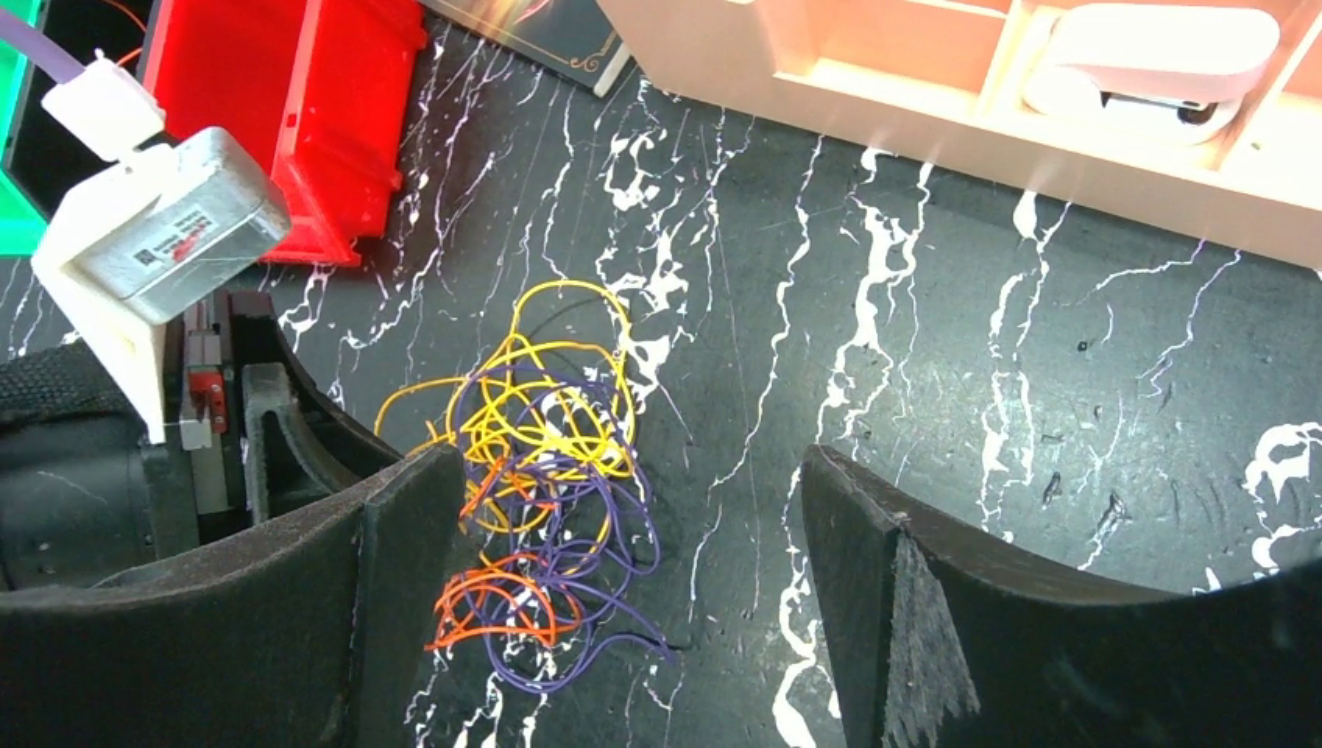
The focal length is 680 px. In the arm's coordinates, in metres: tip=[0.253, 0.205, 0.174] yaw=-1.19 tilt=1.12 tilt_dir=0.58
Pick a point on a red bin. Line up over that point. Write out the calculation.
Red bin: at (342, 42)
Going straight down, the gripper lands at: (778, 489)
Offset right in the image: about -0.203 m
Offset up in the image: about 0.231 m
Image right, in the arm's axes = (cos(yaw), sin(yaw)) = (cos(-1.19), sin(-1.19)) = (0.372, -0.928)
Image up, in the arm's axes = (-sin(yaw), cos(yaw)) = (0.928, 0.372)
Move = offset right * image right + offset up * image up = -0.203 * (0.372, -0.928) + 0.231 * (0.928, 0.372) = (0.139, 0.274) m
New position = tip + move = (0.253, 0.205) + (0.139, 0.274) = (0.392, 0.479) m
Distance to move = sqrt(0.139^2 + 0.274^2) = 0.307 m
Lined up to begin with (within 0.02 m)? 0.307 >= 0.02, so no
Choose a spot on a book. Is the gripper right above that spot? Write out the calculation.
Book: at (566, 35)
Going straight down, the gripper lands at: (778, 489)
Offset right in the image: about -0.100 m
Offset up in the image: about 0.243 m
Image right, in the arm's axes = (cos(yaw), sin(yaw)) = (cos(-1.19), sin(-1.19)) = (0.372, -0.928)
Image up, in the arm's axes = (-sin(yaw), cos(yaw)) = (0.928, 0.372)
Move = offset right * image right + offset up * image up = -0.100 * (0.372, -0.928) + 0.243 * (0.928, 0.372) = (0.188, 0.183) m
New position = tip + move = (0.253, 0.205) + (0.188, 0.183) = (0.441, 0.388) m
Distance to move = sqrt(0.188^2 + 0.183^2) = 0.262 m
Lined up (within 0.02 m)? 0.262 >= 0.02, so no
